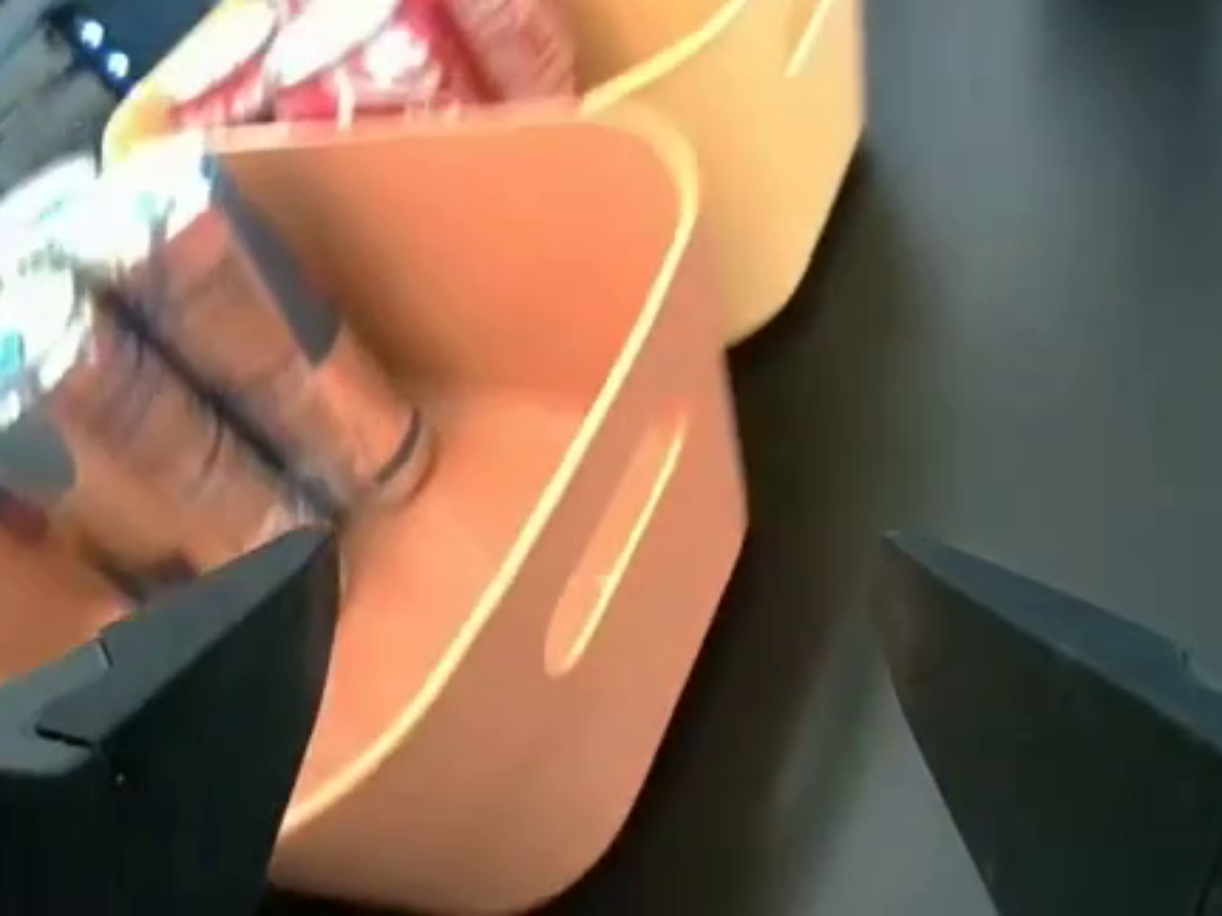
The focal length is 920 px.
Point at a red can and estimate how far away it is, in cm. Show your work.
Position in the image: (367, 55)
Edges: (267, 67), (449, 37)
Apparent span = sqrt((449 - 267)^2 + (67 - 37)^2) = 184 px
Actual span ≈ 6.3 cm
Depth = focal length * actual span / apparent span = 920 * 6.3 / 184 = 31.5 cm
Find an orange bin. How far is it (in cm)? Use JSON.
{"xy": [500, 248], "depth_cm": 26.9}
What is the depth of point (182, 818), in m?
0.069
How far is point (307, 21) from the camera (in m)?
0.322
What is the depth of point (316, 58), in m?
0.302
